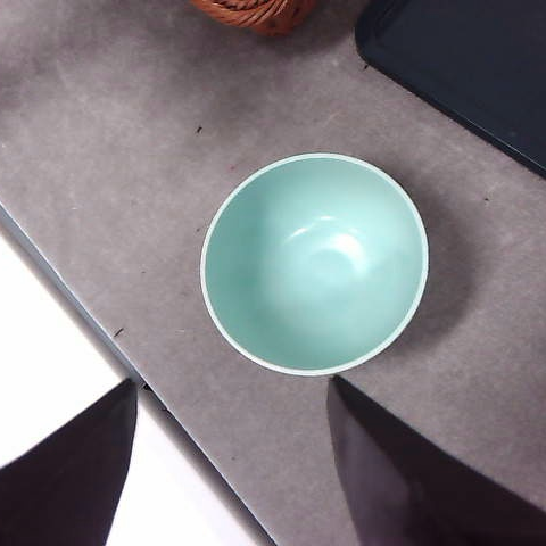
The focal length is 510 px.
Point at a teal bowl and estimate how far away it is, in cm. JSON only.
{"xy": [315, 256], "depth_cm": 32.2}
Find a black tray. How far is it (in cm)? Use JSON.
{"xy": [499, 63], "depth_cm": 31.2}
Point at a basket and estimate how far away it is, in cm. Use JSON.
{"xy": [272, 17], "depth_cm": 31.5}
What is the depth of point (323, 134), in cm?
34.5
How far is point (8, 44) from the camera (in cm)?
47.0
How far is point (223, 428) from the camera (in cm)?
32.1
